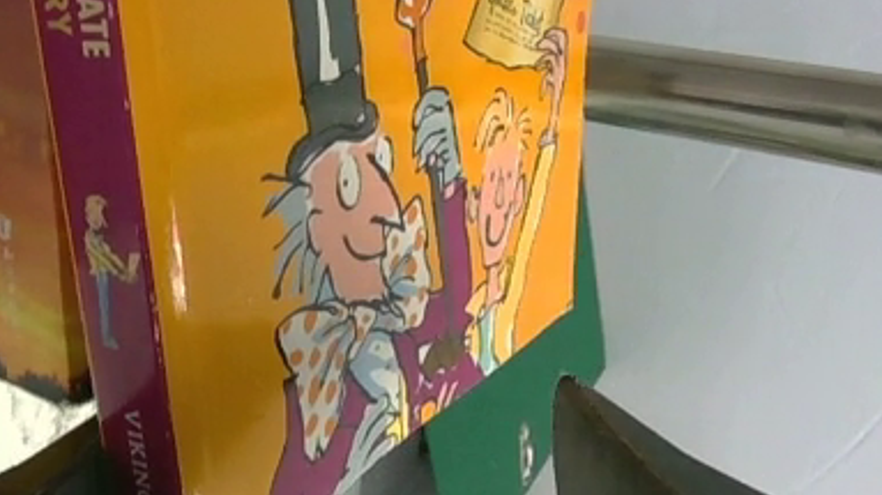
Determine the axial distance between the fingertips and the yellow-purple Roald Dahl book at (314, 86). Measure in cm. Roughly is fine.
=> 2 cm
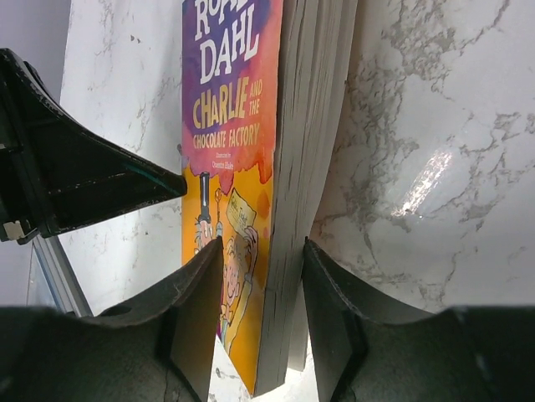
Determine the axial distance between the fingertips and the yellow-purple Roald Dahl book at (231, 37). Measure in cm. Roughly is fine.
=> 8 cm
